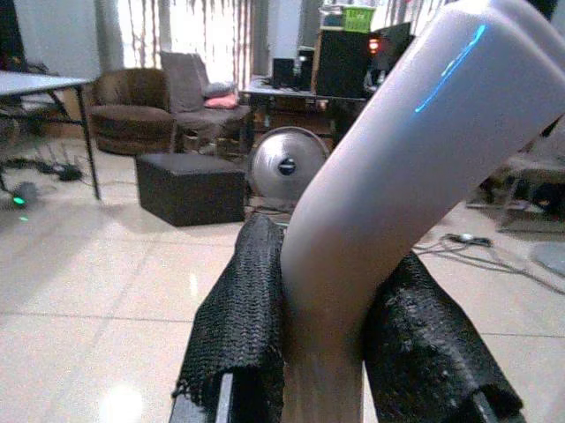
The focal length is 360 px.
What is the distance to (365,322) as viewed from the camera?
0.229ft

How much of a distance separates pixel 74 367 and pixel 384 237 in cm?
115.2

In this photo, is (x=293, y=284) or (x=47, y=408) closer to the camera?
(x=293, y=284)

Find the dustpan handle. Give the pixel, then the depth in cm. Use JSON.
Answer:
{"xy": [380, 203], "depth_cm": 6.1}

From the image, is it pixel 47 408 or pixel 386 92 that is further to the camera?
pixel 47 408

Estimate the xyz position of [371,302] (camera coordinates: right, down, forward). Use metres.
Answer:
(0.017, 0.018, 0.067)

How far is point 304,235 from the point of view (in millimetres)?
69

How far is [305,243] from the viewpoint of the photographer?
0.223ft

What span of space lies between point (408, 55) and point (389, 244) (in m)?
0.035

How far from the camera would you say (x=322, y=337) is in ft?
0.235

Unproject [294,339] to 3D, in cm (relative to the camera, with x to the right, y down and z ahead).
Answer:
(0.2, 2.7, 7.4)

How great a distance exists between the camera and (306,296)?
0.070 m

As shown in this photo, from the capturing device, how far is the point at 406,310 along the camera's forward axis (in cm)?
6.0

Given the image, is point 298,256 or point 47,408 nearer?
point 298,256

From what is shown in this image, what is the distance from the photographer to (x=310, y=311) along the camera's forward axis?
7.1 cm

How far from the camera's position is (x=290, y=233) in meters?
0.075

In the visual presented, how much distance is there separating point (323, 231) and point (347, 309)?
0.016 metres
